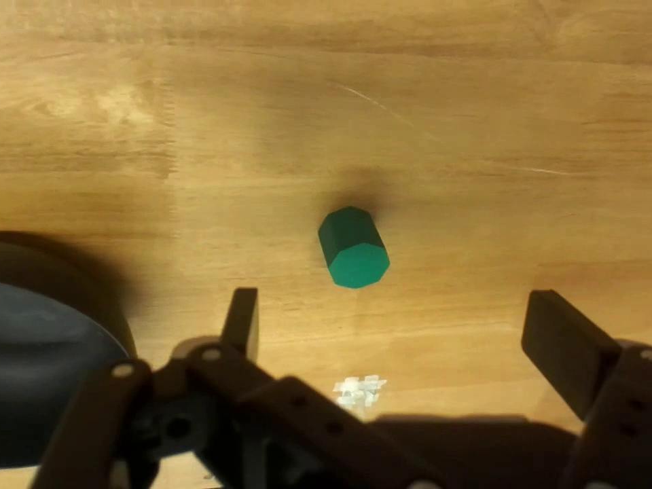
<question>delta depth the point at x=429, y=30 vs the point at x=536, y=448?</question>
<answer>18.0 centimetres</answer>
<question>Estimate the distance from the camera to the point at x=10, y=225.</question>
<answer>28.6 centimetres</answer>
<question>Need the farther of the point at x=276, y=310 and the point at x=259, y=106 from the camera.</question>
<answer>The point at x=276, y=310</answer>
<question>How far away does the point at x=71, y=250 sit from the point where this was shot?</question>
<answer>30.6 centimetres</answer>
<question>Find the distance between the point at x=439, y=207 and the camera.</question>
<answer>34.7 centimetres</answer>
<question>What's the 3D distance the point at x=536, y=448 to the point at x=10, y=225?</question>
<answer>30.3 centimetres</answer>
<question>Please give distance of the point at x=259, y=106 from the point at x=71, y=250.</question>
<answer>15.1 centimetres</answer>
